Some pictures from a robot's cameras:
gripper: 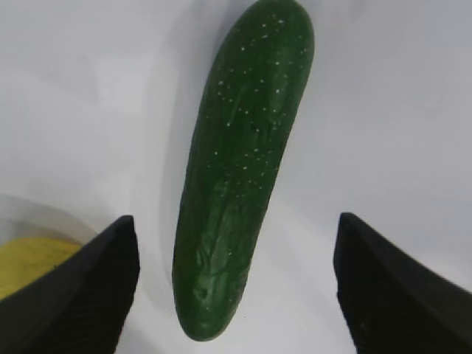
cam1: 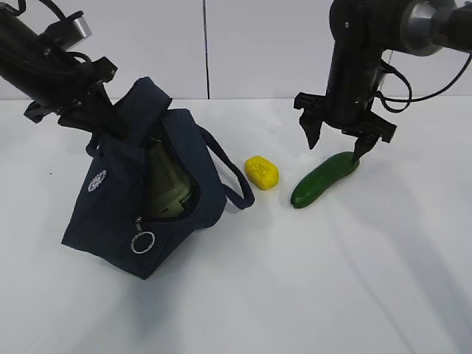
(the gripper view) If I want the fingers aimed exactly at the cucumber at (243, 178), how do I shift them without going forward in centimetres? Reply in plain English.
The horizontal and vertical correction to target the cucumber at (243, 178) is 0.5 cm right and 0.3 cm up.
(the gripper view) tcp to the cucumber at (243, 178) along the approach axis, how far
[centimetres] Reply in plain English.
Counting only the direction the gripper points, the cucumber at (243, 178) is ahead of the jaw tips by 3.9 cm.
